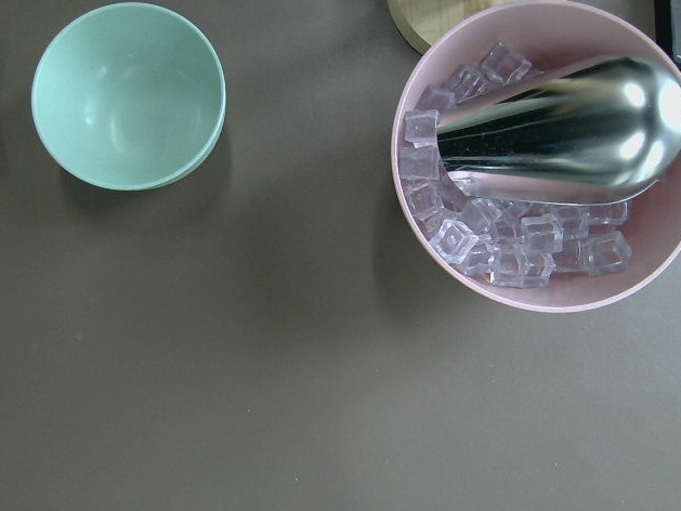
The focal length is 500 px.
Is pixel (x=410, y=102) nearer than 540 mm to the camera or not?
Yep
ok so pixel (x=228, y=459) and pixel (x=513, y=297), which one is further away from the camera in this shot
Pixel (x=228, y=459)
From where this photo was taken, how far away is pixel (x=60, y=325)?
About 390 mm
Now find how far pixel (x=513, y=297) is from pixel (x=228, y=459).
About 244 mm
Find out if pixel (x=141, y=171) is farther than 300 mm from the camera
Yep
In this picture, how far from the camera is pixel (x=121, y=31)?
About 367 mm
